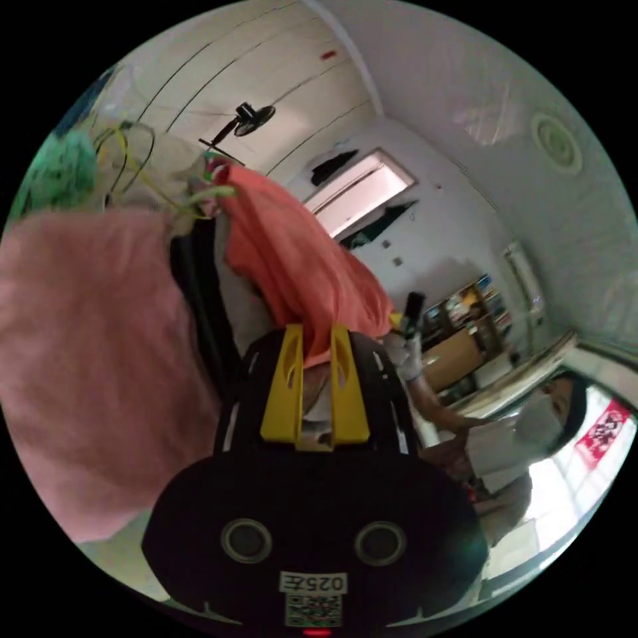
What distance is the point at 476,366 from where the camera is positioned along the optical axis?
1757mm

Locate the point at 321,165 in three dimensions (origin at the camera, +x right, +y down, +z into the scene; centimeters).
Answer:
(-2.5, -239.3, 218.4)

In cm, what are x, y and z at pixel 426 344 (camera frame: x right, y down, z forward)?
(126.3, 22.6, 205.5)

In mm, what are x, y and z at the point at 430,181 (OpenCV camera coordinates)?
(1457, -1954, 1822)

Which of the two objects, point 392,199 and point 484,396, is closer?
point 484,396

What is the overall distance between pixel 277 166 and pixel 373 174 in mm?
1424

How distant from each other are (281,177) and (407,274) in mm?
2412

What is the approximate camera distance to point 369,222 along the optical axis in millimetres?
2228

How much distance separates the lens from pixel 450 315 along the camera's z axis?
185.8cm

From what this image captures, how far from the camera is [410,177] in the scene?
6.279 ft

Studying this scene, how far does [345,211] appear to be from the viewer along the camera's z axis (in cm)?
244.4

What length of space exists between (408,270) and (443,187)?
4.330 ft

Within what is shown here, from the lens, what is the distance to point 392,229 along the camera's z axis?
7.123 ft

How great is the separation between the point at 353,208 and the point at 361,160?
0.79 m

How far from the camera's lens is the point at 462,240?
6.014 feet

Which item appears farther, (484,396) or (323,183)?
(323,183)

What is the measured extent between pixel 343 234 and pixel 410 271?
1033 millimetres

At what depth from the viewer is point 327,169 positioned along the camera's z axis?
2.18m

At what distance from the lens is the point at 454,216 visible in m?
1.82

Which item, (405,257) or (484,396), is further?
(405,257)

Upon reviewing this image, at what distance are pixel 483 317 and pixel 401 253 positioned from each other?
4.267 ft
